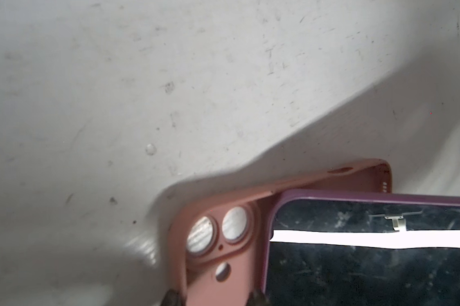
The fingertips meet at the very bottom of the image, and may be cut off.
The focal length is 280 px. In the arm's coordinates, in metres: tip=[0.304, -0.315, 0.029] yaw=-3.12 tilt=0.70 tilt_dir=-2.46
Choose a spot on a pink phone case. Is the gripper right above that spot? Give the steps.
Pink phone case: at (218, 246)
Spot straight below the gripper: (190, 284)
Gap right in the picture ≈ 0.012 m
Gap up in the picture ≈ 0.012 m
Picture right, in the arm's axes = (cos(yaw), sin(yaw)) = (cos(-3.12), sin(-3.12)) = (-1.000, -0.022)
Picture up, in the arm's axes = (-sin(yaw), cos(yaw)) = (0.022, -1.000)
Move = gap right × picture right + gap up × picture up = 0.012 × (-1.000, -0.022) + 0.012 × (0.022, -1.000) = (-0.012, -0.012) m
Target = tip + move = (0.304, -0.315) + (-0.012, -0.012) = (0.292, -0.327) m
Distance to move = √((-0.012)² + (-0.012)²) = 0.017 m
Lined up (within 0.02 m)? 0.017 < 0.02, so yes
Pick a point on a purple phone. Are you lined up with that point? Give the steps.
Purple phone: at (397, 279)
Spot straight below the gripper: (190, 284)
Gap right in the picture ≈ 0.080 m
Gap up in the picture ≈ -0.006 m
Picture right, in the arm's axes = (cos(yaw), sin(yaw)) = (cos(-3.12), sin(-3.12)) = (-1.000, -0.022)
Picture up, in the arm's axes = (-sin(yaw), cos(yaw)) = (0.022, -1.000)
Move = gap right × picture right + gap up × picture up = 0.080 × (-1.000, -0.022) + (-0.006) × (0.022, -1.000) = (-0.080, 0.004) m
Target = tip + move = (0.304, -0.315) + (-0.080, 0.004) = (0.224, -0.311) m
Distance to move = √((-0.080)² + 0.004²) = 0.080 m
Lined up (within 0.02 m)? 0.080 ≥ 0.02, so no
